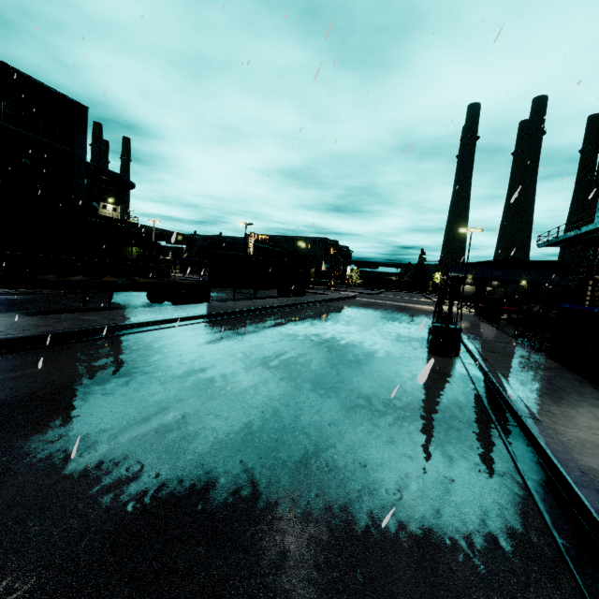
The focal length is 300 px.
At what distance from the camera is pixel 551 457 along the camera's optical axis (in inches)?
173

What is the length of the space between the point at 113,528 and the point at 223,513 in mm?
1013

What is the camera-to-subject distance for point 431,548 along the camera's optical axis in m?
2.97

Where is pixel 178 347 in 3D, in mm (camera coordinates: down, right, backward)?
(1470, -3696, -9133)

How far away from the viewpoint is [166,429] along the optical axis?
4.62 m

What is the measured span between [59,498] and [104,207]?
51438 millimetres

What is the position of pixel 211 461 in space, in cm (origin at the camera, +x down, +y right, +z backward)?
(214, -117, -396)

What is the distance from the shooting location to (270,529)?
9.87 ft

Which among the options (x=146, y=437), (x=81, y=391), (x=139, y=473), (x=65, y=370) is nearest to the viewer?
(x=139, y=473)

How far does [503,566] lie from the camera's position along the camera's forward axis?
2852 mm

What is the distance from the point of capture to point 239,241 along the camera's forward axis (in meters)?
78.9

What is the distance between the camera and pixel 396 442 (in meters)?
4.91

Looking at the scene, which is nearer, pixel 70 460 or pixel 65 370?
pixel 70 460

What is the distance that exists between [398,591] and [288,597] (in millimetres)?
933

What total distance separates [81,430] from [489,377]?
940 centimetres

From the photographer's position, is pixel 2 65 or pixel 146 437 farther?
pixel 2 65

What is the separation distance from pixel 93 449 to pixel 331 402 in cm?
408

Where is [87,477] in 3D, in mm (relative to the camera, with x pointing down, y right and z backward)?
(2058, -2447, -3457)

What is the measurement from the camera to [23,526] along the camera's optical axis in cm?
278

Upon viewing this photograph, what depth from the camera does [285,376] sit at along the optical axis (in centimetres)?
751

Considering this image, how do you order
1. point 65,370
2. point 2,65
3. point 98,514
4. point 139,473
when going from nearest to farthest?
point 98,514
point 139,473
point 65,370
point 2,65

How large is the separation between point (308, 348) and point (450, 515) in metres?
7.38

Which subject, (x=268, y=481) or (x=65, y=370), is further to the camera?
(x=65, y=370)
